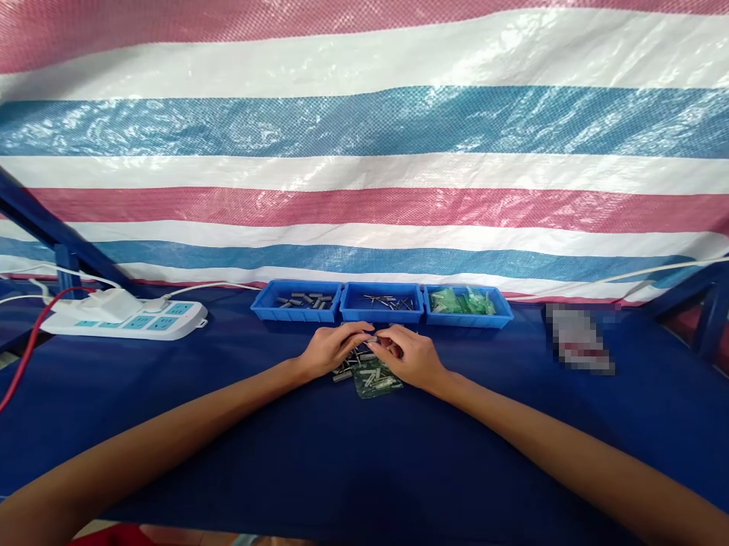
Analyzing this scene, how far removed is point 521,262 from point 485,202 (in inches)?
6.58

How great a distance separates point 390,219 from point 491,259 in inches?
8.18

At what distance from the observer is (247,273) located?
0.510 metres

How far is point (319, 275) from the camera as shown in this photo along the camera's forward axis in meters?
0.478

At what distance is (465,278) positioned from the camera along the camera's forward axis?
0.453 meters

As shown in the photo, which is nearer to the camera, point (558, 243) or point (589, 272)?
point (558, 243)

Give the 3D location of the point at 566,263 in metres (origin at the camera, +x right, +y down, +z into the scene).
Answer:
(0.349, -0.022, 0.388)

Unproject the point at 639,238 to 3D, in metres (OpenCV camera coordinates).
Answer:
(0.433, -0.073, 0.346)

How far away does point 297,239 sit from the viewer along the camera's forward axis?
1.376 feet

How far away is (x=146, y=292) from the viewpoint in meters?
0.587

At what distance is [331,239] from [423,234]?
0.510 feet

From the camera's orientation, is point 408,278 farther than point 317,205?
Yes

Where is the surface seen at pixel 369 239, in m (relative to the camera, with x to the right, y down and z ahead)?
(0.009, -0.075, 0.399)

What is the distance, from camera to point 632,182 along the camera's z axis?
0.926 ft

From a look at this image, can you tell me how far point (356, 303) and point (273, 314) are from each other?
0.156 meters

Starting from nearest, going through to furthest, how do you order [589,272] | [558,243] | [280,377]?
[280,377] < [558,243] < [589,272]

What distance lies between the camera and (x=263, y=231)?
0.397 metres

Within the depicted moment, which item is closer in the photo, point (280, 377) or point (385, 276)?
point (280, 377)

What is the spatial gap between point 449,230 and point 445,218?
0.099 feet

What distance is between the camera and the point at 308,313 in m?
0.433

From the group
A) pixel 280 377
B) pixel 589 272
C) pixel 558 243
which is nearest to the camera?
pixel 280 377

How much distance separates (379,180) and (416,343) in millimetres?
291

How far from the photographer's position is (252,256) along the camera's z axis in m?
0.453
